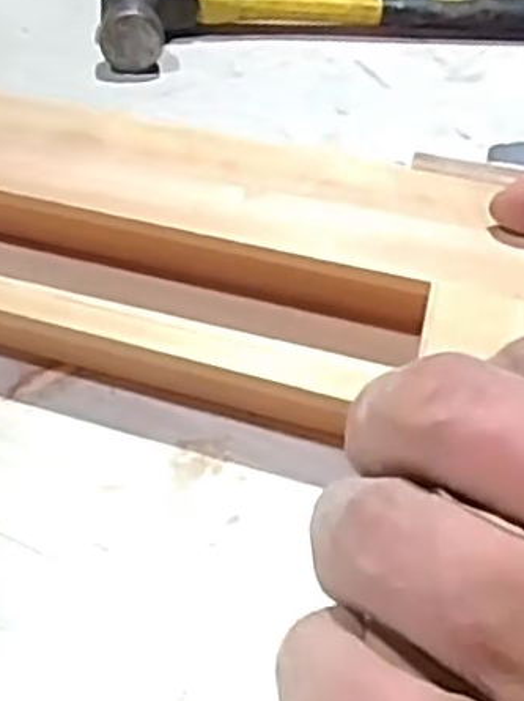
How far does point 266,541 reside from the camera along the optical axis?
0.242 m

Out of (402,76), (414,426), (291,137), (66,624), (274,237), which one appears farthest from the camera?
(402,76)

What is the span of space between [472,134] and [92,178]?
204 millimetres

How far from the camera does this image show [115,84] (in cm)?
44.3

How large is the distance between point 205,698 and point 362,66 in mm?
351

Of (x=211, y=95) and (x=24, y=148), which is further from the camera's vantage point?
(x=211, y=95)

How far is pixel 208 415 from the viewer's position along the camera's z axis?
0.273m

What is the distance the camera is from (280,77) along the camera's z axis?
0.461 meters

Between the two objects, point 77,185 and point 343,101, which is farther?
point 343,101

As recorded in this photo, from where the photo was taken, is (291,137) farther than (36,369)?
Yes

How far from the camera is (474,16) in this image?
1.676 feet

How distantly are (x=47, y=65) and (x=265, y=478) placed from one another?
280 millimetres

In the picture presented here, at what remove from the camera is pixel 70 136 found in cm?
30.3

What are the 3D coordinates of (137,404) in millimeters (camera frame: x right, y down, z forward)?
(-35, 15, 275)

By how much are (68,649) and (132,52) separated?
307 mm

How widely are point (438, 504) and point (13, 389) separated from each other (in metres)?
0.153

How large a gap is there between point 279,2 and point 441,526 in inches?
15.82

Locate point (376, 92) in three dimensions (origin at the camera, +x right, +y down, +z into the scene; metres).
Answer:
(0.056, -0.125, 0.463)

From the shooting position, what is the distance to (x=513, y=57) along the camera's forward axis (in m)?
0.510

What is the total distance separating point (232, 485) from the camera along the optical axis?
25.6 cm

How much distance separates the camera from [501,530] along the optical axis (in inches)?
5.97

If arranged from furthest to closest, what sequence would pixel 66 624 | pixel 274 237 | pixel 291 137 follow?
pixel 291 137 → pixel 274 237 → pixel 66 624

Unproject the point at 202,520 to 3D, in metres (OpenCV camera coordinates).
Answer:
(-0.015, 0.041, 0.246)
